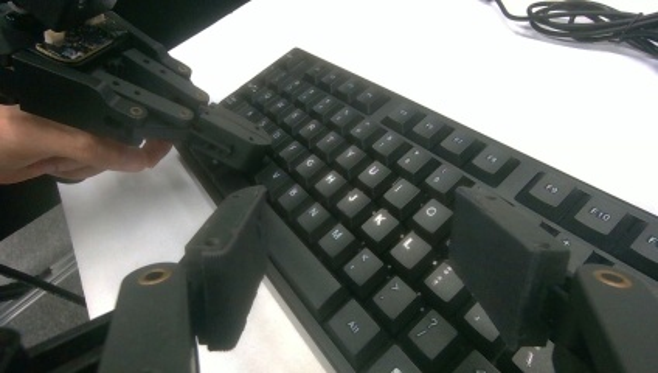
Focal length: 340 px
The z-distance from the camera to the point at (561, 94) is 0.201 m.
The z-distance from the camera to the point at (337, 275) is 0.152 m.
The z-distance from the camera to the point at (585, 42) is 0.221 m.
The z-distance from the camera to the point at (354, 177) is 0.181 m.
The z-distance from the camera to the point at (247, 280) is 0.080 m.
